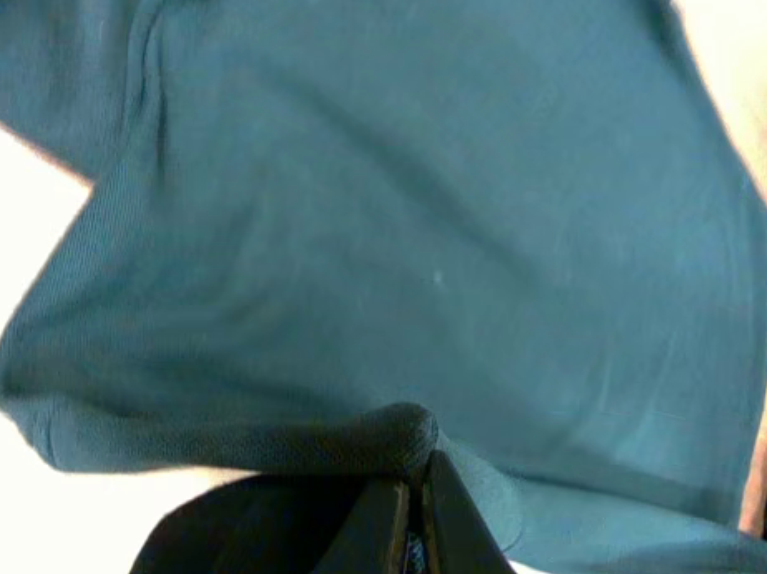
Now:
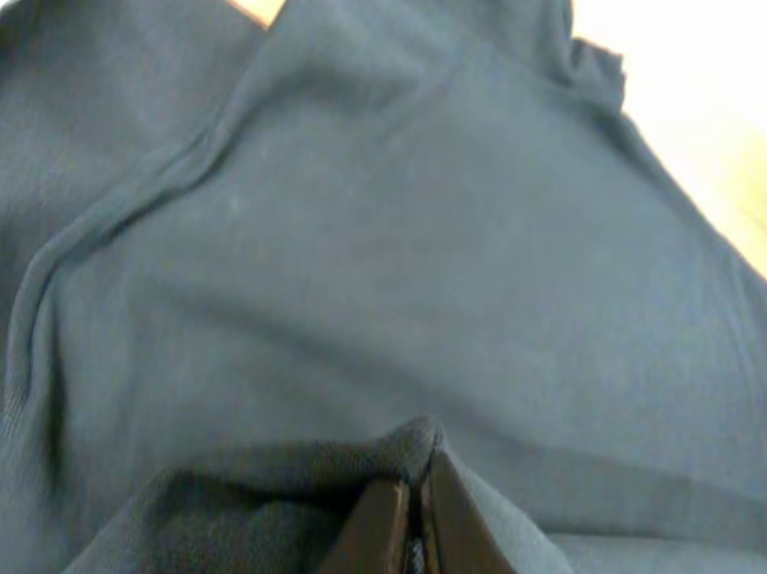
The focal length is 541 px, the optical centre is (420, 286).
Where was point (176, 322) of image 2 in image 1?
[257, 83]
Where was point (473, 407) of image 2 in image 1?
[492, 234]
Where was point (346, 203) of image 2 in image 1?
[410, 20]
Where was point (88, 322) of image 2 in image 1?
[186, 61]
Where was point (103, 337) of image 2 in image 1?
[197, 78]
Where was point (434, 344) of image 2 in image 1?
[467, 169]
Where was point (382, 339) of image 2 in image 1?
[424, 151]
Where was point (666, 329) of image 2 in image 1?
[669, 221]
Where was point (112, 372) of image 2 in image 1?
[201, 110]
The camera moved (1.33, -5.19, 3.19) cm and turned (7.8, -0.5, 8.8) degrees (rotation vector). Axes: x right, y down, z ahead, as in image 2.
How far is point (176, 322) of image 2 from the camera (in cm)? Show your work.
Same point in image 1: (257, 83)
Lens distortion: small
Corrected for the turn = (257, 83) rotated by (-7.8, 0.5, -8.8) degrees = (246, 189)
Disparity in y = 189 - 322 = -133 px
Pixels from centre = 189 - 286 = -97 px
Depth = (focal length * move down - pixels from centre * move ahead) / disparity = (541 * (-5.19) - (-97) * 3.19) / (-133) = (-2807.79 - (-309.43)) / (-133) = -2498.36 / (-133) = 18.8 cm
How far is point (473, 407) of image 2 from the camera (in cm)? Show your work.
Same point in image 1: (492, 234)
Lens distortion: small
Corrected for the turn = (492, 234) rotated by (-7.8, 0.5, -8.8) degrees = (493, 297)
Disparity in y = 297 - 407 = -110 px
Pixels from centre = 297 - 286 = 11 px
Depth = (focal length * move down - pixels from centre * move ahead) / disparity = (541 * (-5.19) - 11 * 3.19) / (-110) = (-2807.79 - 35.09) / (-110) = -2842.88 / (-110) = 25.8 cm
